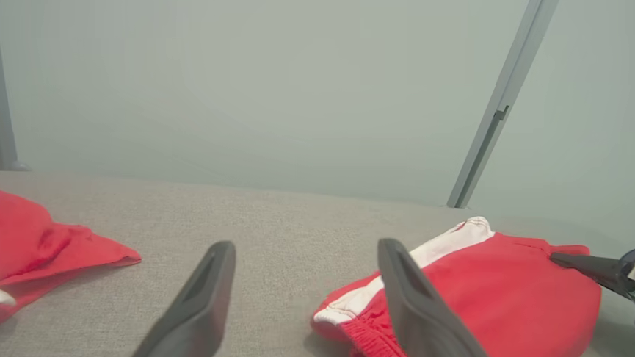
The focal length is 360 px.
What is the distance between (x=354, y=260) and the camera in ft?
1.118

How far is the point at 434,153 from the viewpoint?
0.856 m

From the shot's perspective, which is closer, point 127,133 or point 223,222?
point 223,222

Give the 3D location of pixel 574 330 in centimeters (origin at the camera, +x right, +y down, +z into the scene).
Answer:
(19.3, 11.3, 25.6)

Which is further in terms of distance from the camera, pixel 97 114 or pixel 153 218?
pixel 97 114

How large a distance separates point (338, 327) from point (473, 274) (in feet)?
0.533

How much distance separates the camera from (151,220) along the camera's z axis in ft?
1.130

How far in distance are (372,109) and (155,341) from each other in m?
0.751

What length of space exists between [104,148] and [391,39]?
0.591 m

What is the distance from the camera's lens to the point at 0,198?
0.842 ft

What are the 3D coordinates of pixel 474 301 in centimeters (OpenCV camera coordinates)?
(12.5, 9.8, 27.9)

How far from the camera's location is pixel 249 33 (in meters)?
0.675

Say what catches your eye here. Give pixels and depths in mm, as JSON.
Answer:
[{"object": "garment", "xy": [503, 311], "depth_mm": 266}]

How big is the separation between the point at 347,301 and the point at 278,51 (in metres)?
0.570

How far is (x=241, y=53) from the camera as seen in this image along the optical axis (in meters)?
0.686

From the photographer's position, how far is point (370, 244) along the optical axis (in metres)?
0.376

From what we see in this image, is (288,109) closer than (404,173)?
Yes

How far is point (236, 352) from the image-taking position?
0.717 feet
